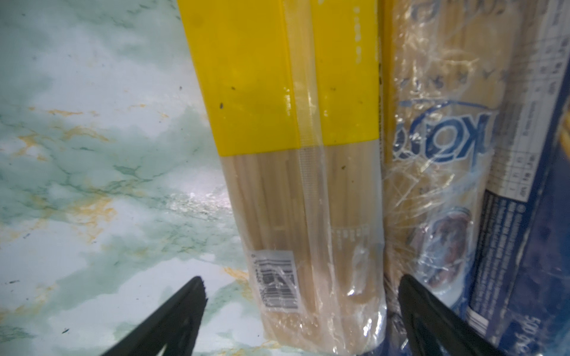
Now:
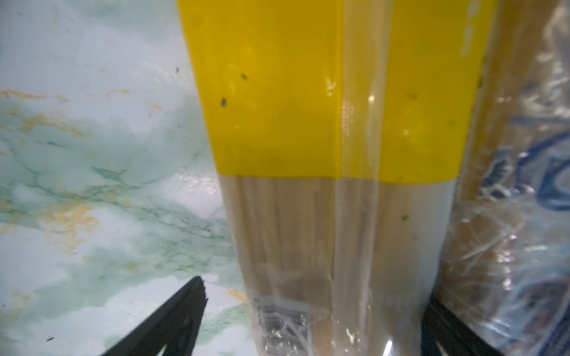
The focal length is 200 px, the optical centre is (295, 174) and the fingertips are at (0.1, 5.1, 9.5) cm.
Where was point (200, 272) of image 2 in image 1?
[200, 253]
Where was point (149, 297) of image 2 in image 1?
[156, 280]
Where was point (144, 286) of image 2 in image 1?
[152, 269]
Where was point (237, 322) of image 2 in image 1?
[232, 300]
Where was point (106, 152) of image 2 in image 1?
[125, 153]
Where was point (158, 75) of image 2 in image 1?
[167, 92]
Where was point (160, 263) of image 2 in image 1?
[166, 247]
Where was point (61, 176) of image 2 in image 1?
[88, 175]
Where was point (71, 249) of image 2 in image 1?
[92, 238]
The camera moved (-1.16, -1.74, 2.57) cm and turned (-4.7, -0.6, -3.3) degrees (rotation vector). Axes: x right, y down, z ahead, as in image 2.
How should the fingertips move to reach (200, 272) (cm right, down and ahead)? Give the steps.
In image 1: (200, 253)
Lens distortion: small
Corrected for the turn = (200, 253) rotated by (4.7, 0.6, 3.3) degrees = (201, 229)
Parallax in y = 229 - 272 = -43 px
Pixels from centre = 229 - 174 = 55 px
Depth = (focal length × move down - pixels from centre × move ahead) / parallax = (200 × (-1.74) - 55 × 2.57) / (-43) = (-348 - 141.35) / (-43) = -489.35 / (-43) = 11.4 cm
Right of the camera ≈ -5.4 cm
Down from the camera ≈ 5.3 cm
From the fingertips = (right, down, depth) - fingertips = (-5.4, 5.3, 11.4) - (0.1, 5.1, 9.5) = (-5.5, 0.2, 1.9) cm
If I closed now, would that point be between the fingertips? no
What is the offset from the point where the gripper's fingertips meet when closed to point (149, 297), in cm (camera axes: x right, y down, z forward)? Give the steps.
In image 1: (156, 280)
Lens distortion: small
Corrected for the turn = (156, 280) rotated by (4.7, 0.6, 3.3) degrees = (159, 252)
Parallax in y = 252 - 297 = -45 px
Pixels from centre = 252 - 174 = 78 px
Depth = (focal length × move down - pixels from centre × move ahead) / parallax = (200 × (-1.74) - 78 × 2.57) / (-45) = (-348 - 200.46) / (-45) = -548.46 / (-45) = 12.2 cm
Right of the camera ≈ -9.0 cm
Down from the camera ≈ 7.0 cm
From the fingertips = (right, down, depth) - fingertips = (-9.0, 7.0, 12.2) - (0.1, 5.1, 9.5) = (-9.1, 1.9, 2.7) cm
If I closed now, would that point be between the fingertips? no
